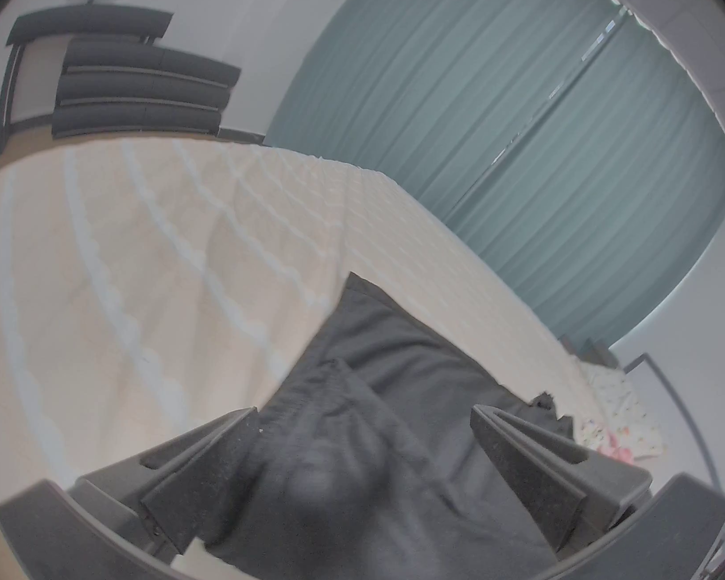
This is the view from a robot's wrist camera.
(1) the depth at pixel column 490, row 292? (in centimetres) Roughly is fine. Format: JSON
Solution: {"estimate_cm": 74}
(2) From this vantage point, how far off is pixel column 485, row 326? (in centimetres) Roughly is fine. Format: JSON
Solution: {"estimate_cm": 46}
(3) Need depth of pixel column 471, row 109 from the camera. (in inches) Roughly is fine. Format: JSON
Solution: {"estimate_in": 45}
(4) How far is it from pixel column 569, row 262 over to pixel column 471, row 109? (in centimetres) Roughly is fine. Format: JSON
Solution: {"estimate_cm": 117}
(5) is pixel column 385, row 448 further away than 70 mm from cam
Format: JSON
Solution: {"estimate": true}
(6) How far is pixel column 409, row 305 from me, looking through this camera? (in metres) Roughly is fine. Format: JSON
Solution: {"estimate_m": 0.33}
